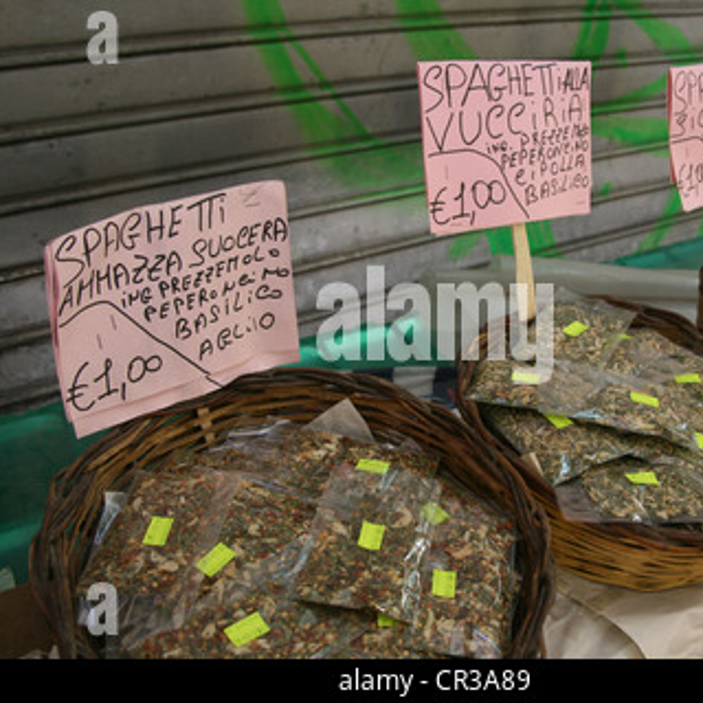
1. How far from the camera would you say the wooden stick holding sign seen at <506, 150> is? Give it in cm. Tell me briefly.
The depth of the wooden stick holding sign seen at <506, 150> is 77.4 centimetres.
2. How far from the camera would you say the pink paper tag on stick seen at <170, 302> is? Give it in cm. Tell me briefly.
The depth of the pink paper tag on stick seen at <170, 302> is 66.1 centimetres.
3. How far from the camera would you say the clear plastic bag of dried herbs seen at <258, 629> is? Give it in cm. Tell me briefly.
The depth of the clear plastic bag of dried herbs seen at <258, 629> is 59.6 centimetres.
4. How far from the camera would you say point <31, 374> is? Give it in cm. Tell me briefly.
The depth of point <31, 374> is 91.2 centimetres.
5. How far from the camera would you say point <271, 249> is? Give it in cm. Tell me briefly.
The depth of point <271, 249> is 69.8 centimetres.
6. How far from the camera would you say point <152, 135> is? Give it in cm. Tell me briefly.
The depth of point <152, 135> is 89.6 centimetres.
